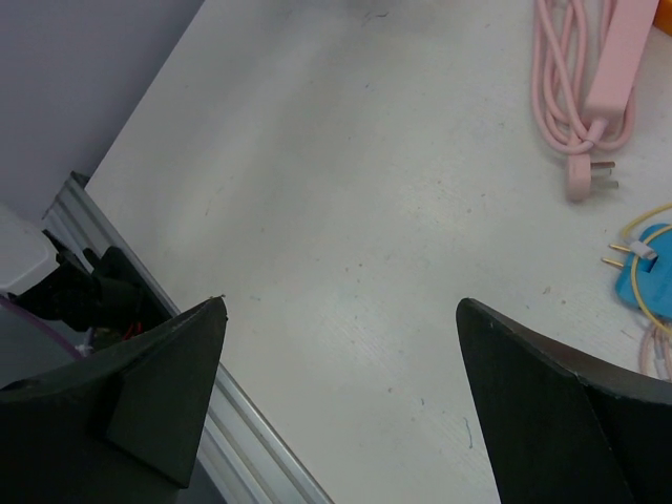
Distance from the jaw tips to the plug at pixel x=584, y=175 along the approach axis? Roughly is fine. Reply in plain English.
0.17 m or so.
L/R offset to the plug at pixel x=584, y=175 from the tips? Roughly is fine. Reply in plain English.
Close to 0.19 m to the right.
